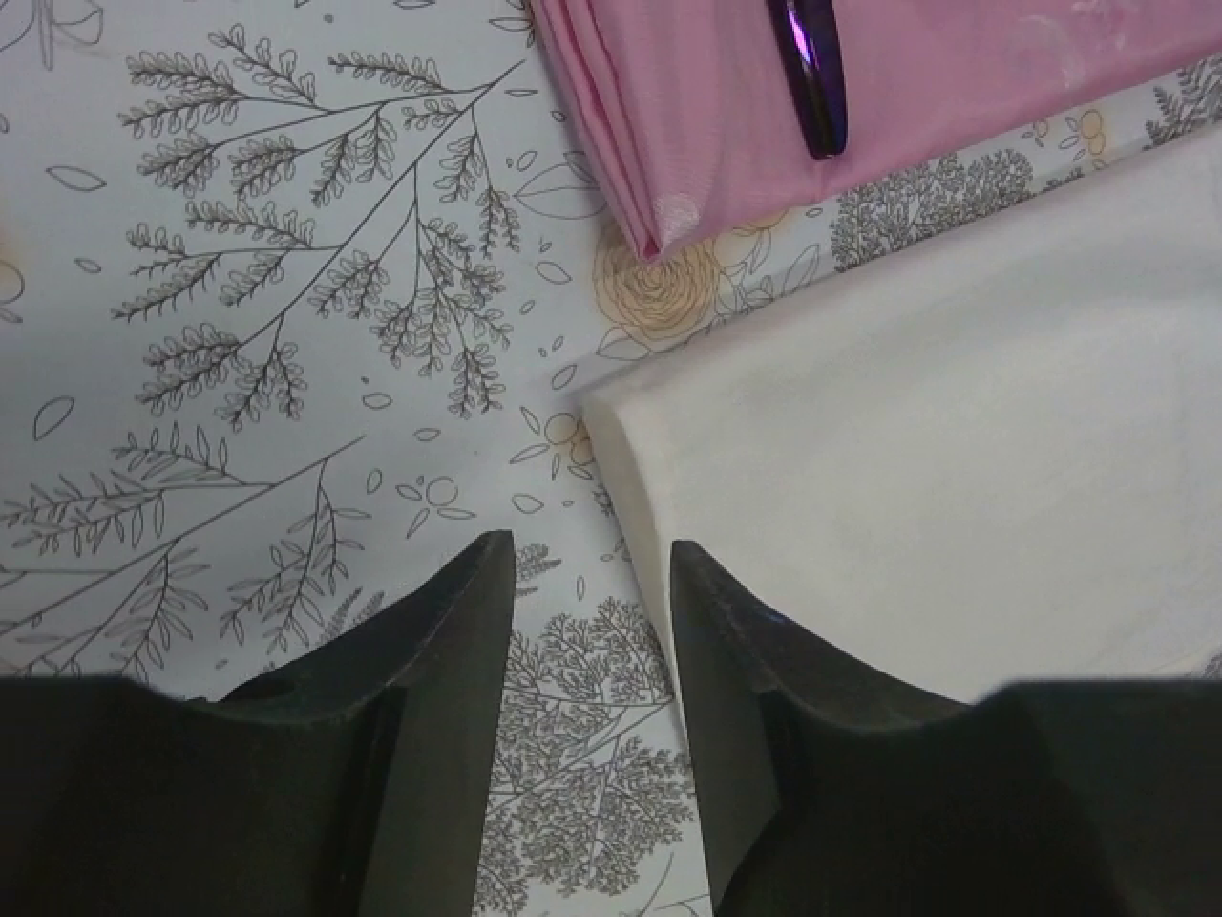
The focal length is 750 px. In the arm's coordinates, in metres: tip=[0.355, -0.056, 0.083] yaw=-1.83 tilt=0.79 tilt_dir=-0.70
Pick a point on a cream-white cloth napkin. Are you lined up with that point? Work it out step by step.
Cream-white cloth napkin: at (955, 440)
Spot straight below the gripper: (502, 494)
Error right in the picture: about 0.166 m
Error up in the picture: about 0.007 m
Picture right, in the arm's axes = (cos(yaw), sin(yaw)) = (cos(-1.83), sin(-1.83)) = (-0.256, -0.967)
Picture up, in the arm's axes = (-sin(yaw), cos(yaw)) = (0.967, -0.256)
Move = error right * picture right + error up * picture up = 0.166 * (-0.256, -0.967) + 0.007 * (0.967, -0.256) = (-0.036, -0.162) m
New position = tip + move = (0.355, -0.056) + (-0.036, -0.162) = (0.319, -0.218) m
Length of the move = sqrt((-0.036)^2 + (-0.162)^2) = 0.166 m
Lined up (within 0.02 m)? 0.166 >= 0.02, so no
